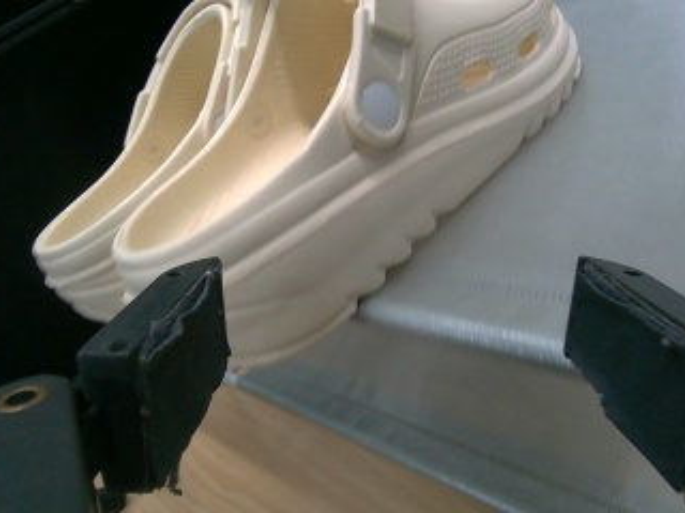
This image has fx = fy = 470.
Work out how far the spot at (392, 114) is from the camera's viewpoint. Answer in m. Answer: Roughly 0.158 metres from the viewpoint.
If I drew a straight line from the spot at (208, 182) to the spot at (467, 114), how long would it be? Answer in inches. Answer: The distance is about 4.4 inches.
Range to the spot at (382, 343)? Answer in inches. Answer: Close to 16.5 inches.
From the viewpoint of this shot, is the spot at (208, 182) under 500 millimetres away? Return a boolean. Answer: True
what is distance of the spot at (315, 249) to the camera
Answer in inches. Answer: 6.5 inches or so.
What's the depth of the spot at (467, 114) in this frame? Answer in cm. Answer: Depth: 18.1 centimetres.
